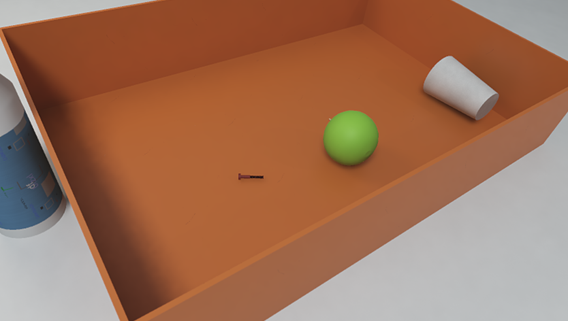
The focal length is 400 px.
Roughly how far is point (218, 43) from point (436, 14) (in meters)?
0.358

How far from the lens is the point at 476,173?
0.481 meters

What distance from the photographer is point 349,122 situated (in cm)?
47.9

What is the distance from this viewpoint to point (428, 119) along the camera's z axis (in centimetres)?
60.8

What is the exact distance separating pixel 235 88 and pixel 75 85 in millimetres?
219

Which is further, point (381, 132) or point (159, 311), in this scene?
point (381, 132)

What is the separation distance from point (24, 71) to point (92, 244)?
331mm

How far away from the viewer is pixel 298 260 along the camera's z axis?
32.5cm

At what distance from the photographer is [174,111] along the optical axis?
562mm

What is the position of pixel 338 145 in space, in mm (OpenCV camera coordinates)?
(65, -17, 480)

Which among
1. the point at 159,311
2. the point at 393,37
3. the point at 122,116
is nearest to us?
the point at 159,311

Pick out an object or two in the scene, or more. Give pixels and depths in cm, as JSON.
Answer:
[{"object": "cup", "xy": [460, 88], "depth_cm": 58.8}]

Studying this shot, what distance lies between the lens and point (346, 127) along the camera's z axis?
476 millimetres

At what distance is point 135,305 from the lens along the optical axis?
0.369 metres

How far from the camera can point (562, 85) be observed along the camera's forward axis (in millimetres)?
545

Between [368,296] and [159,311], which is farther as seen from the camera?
[368,296]

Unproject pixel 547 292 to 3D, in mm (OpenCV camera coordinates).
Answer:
(277, 139, 423)

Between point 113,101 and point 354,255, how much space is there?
390 mm
